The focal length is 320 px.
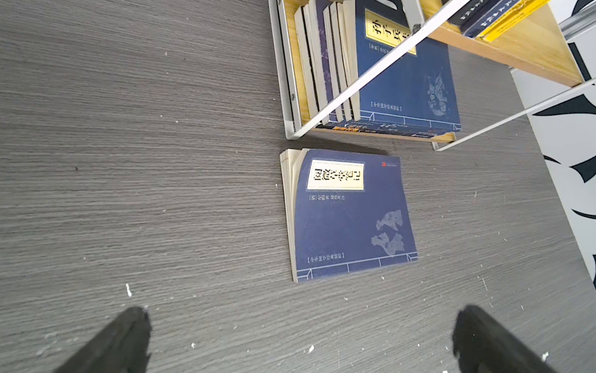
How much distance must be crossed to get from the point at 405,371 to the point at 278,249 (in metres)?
0.195

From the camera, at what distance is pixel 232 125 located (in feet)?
1.139

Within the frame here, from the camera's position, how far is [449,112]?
1.325ft

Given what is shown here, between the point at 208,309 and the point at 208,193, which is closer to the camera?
the point at 208,309

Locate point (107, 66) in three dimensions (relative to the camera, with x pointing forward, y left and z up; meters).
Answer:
(0.293, 0.181, 0.107)

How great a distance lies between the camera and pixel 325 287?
358 millimetres

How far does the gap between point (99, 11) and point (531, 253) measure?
0.737 m

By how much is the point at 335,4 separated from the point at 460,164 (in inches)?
14.09

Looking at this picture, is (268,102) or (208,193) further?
(268,102)

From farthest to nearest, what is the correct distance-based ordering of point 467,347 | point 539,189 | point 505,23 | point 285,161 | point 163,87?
point 539,189 > point 285,161 > point 163,87 > point 505,23 > point 467,347

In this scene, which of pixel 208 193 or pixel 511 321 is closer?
pixel 208 193

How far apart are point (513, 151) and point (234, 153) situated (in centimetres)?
62.4

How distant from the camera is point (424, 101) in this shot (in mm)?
378

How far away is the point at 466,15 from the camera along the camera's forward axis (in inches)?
8.48

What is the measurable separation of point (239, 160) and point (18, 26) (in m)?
0.219

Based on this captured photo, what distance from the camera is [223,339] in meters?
0.295

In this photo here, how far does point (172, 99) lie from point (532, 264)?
640 millimetres

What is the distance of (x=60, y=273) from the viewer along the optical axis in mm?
246

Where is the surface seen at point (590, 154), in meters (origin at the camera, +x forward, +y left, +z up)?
(0.721, -0.667, 0.071)

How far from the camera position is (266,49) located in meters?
0.396

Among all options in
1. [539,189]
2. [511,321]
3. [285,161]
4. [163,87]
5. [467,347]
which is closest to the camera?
[467,347]

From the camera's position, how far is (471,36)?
9.05 inches

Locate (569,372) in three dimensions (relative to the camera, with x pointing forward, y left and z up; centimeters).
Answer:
(54.9, -43.5, -27.4)
